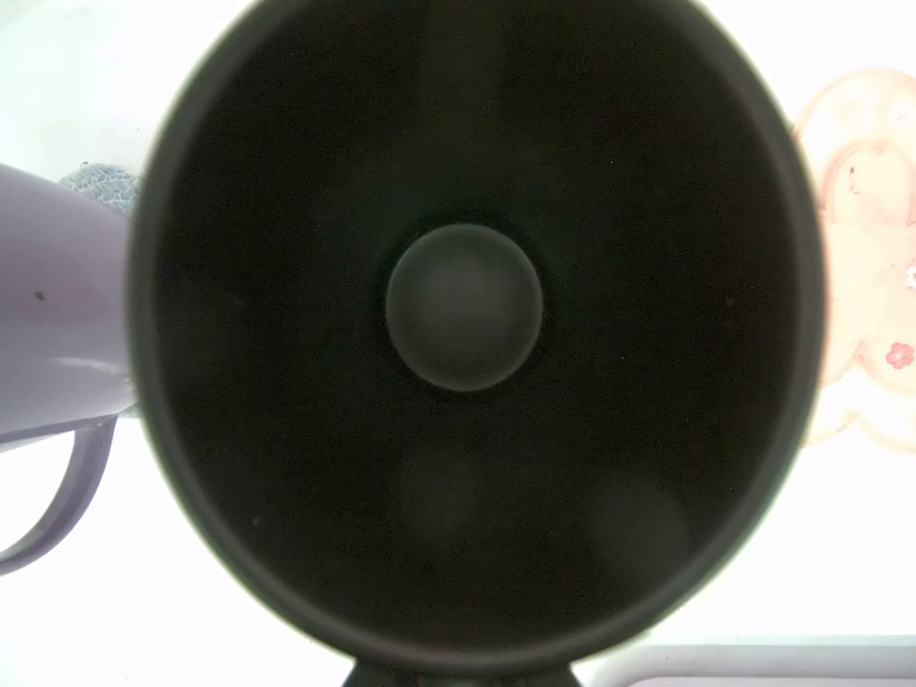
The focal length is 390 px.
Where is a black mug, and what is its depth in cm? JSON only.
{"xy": [460, 542], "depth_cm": 6.7}
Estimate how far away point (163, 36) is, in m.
0.174
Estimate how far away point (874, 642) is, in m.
0.165
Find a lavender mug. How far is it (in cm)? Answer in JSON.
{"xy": [20, 342], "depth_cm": 10.0}
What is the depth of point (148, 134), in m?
0.175
